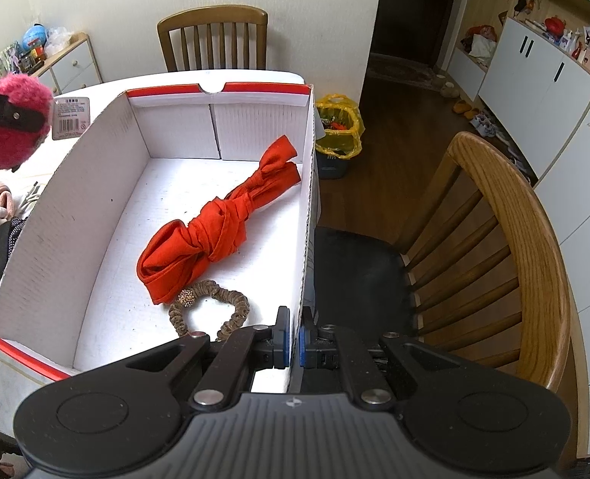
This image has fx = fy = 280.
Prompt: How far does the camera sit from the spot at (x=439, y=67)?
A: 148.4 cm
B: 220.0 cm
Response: B

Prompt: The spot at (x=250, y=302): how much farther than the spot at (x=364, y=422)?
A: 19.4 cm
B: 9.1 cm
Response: A

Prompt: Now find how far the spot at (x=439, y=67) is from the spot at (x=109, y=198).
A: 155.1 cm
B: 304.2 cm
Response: B

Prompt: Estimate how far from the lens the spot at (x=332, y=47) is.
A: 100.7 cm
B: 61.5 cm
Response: A

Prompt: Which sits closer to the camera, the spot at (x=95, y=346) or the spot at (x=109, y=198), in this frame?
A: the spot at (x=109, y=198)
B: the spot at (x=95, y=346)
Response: B

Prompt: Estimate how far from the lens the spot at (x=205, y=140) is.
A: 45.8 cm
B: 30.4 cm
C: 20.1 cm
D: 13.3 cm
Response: B

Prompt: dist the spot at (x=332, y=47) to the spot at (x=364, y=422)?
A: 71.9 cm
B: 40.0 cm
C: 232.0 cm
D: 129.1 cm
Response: D

